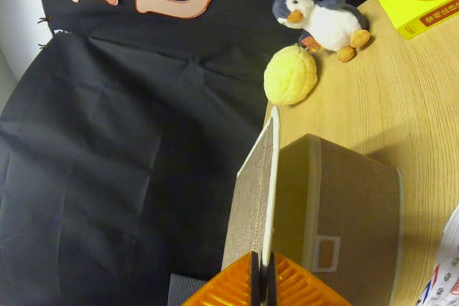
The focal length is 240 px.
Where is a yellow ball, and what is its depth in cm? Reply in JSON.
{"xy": [290, 75], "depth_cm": 53.5}
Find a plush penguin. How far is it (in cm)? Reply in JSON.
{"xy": [325, 22], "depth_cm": 41.9}
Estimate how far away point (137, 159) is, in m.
0.977
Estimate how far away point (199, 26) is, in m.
0.826
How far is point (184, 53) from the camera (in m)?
1.034
